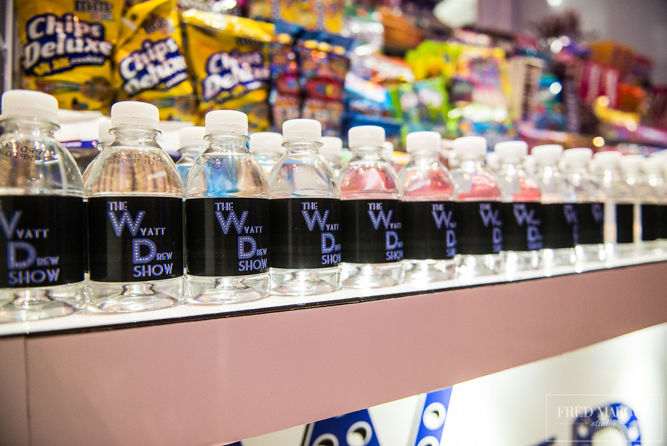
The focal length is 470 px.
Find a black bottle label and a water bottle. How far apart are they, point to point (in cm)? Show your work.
Black bottle label: at (135, 238), depth ≈ 28.1 cm
Water bottle: at (135, 217), depth ≈ 28.2 cm
Gap in the image plane ≈ 1.3 cm
Depth gap = 28.2 - 28.1 = 0.1 cm
Straight-line distance = √(gap in the image plane² + depth gap²) = √(1.3² + 0.1²) = 1.3 cm
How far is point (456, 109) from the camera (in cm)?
91.6
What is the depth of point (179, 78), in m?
0.605
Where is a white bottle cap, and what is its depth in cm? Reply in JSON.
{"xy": [135, 114], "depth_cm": 29.5}
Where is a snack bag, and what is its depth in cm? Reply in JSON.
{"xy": [230, 64], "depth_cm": 65.4}
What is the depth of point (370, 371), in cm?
30.7
